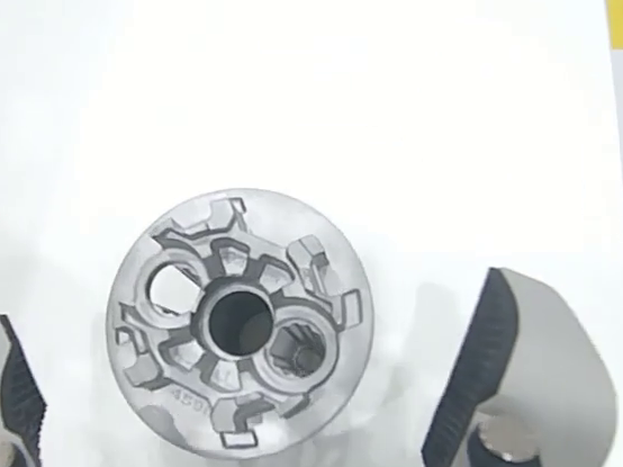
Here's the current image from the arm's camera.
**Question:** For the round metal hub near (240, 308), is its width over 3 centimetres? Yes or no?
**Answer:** Yes.

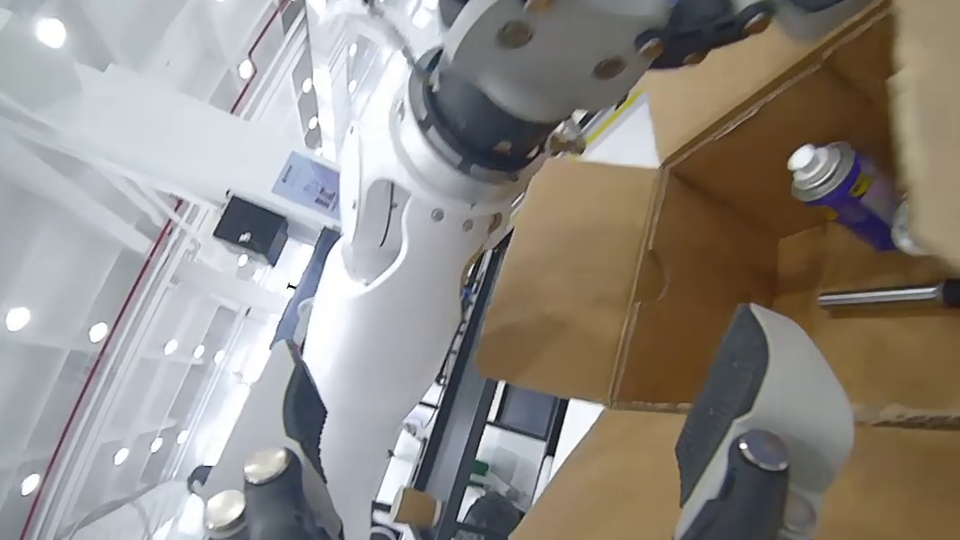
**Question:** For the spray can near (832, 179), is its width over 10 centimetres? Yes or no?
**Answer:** No.

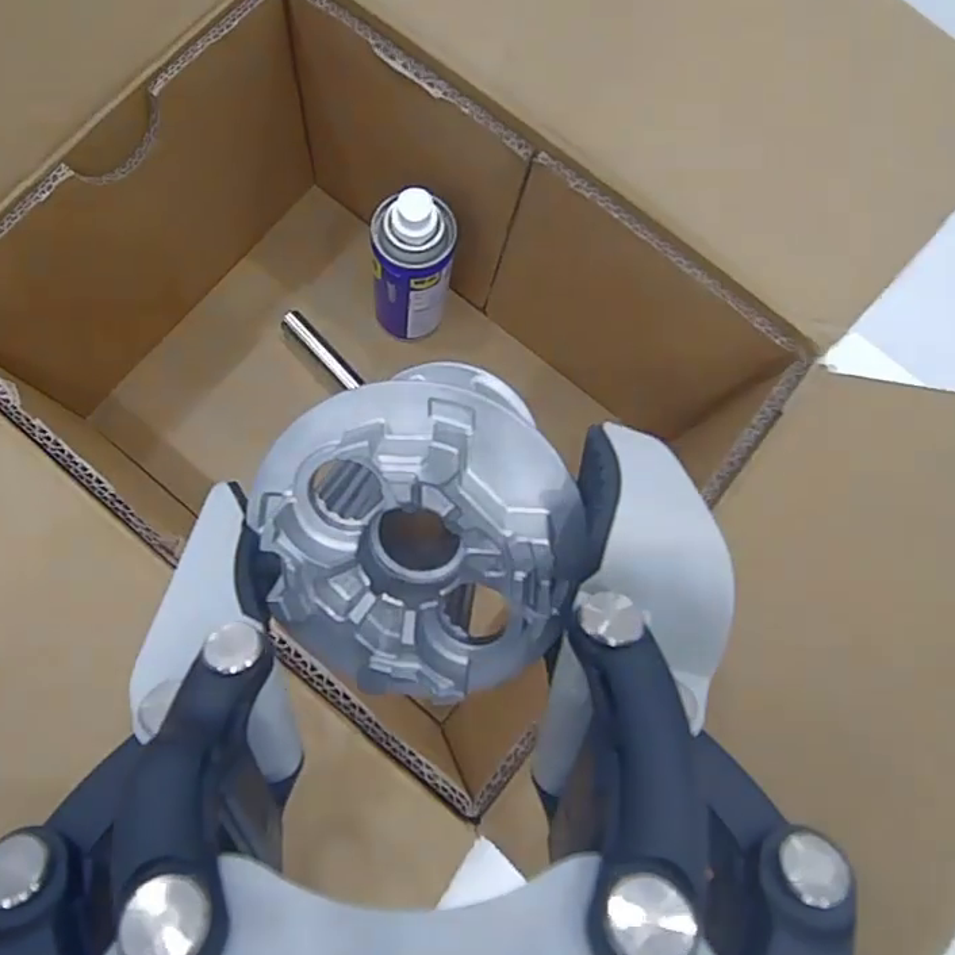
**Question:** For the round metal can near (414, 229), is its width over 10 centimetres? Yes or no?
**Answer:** No.

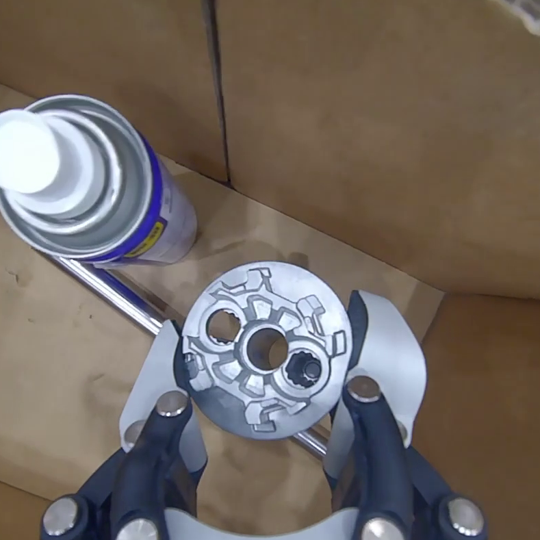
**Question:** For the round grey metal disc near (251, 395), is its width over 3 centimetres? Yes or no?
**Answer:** Yes.

